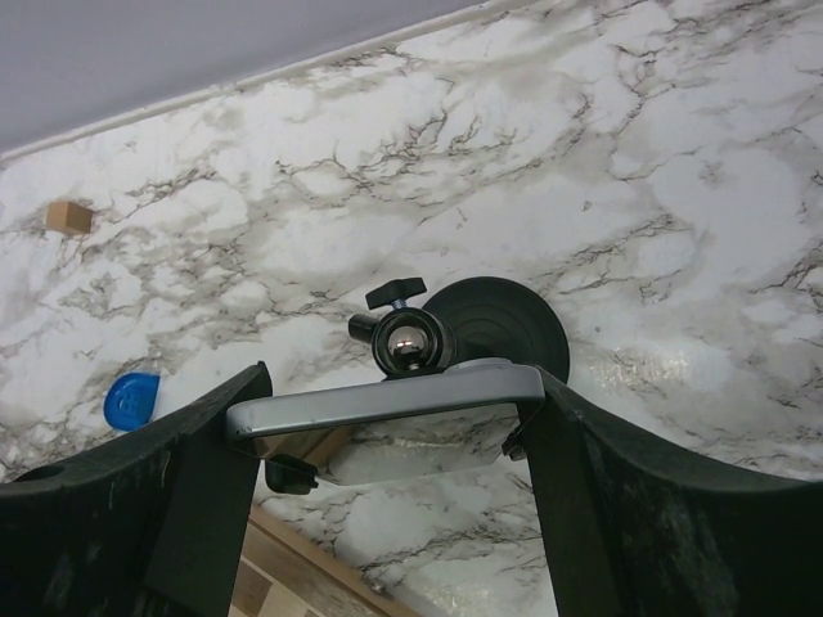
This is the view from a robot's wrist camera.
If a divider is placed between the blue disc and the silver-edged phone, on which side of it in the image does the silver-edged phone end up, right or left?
right
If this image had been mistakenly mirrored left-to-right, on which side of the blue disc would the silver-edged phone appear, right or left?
left
